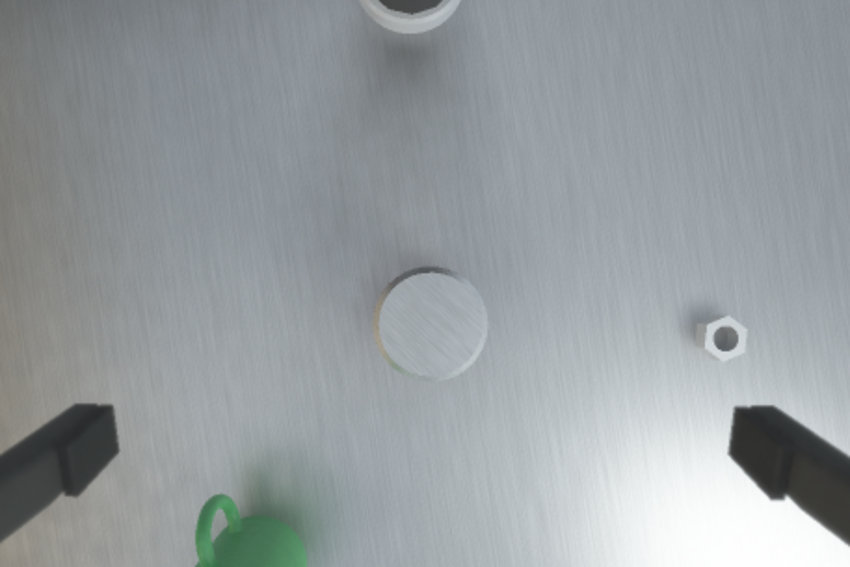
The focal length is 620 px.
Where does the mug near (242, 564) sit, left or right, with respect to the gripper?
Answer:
left
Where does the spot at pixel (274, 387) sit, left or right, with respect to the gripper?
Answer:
left
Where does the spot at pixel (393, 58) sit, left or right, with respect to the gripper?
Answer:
left
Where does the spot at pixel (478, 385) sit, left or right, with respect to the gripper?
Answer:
right
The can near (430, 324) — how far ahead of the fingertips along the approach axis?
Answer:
about 0.275 m
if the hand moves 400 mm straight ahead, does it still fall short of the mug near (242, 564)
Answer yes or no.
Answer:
no
